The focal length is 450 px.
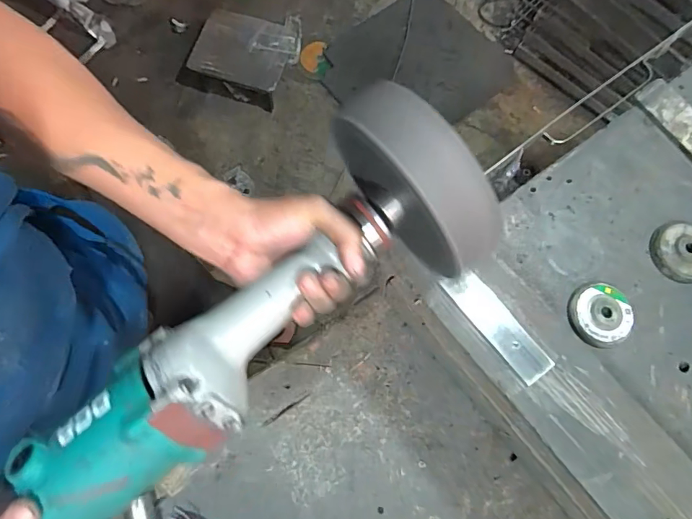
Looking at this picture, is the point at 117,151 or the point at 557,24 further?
the point at 557,24

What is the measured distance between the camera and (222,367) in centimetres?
33.4

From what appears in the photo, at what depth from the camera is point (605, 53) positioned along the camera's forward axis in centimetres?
161.7

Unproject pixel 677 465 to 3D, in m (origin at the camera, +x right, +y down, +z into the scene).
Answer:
(0.301, 0.188, 0.400)

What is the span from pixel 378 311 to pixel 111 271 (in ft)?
1.086

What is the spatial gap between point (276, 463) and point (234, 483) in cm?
5.5

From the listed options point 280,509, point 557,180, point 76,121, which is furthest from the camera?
point 557,180

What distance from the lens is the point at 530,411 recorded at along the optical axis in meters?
0.420

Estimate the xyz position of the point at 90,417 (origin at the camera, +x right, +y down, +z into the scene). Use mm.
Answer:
(-187, 116, 321)

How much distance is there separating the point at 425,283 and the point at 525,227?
0.268 m

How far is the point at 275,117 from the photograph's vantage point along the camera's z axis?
1738 mm

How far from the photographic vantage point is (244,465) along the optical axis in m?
0.526

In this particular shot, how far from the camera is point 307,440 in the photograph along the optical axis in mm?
537

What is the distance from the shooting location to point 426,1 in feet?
6.247

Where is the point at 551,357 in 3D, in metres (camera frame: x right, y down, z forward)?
(0.195, 0.094, 0.424)

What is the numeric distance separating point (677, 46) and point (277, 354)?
2.651 ft

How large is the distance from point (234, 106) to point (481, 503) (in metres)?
1.633

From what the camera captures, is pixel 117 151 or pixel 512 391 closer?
pixel 117 151

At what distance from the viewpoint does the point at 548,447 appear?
41.4 centimetres

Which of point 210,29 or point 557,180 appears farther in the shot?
point 210,29

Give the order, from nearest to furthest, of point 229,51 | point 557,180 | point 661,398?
point 661,398 < point 557,180 < point 229,51

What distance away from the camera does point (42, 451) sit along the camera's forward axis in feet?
1.039

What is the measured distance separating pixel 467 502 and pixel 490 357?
0.710 ft
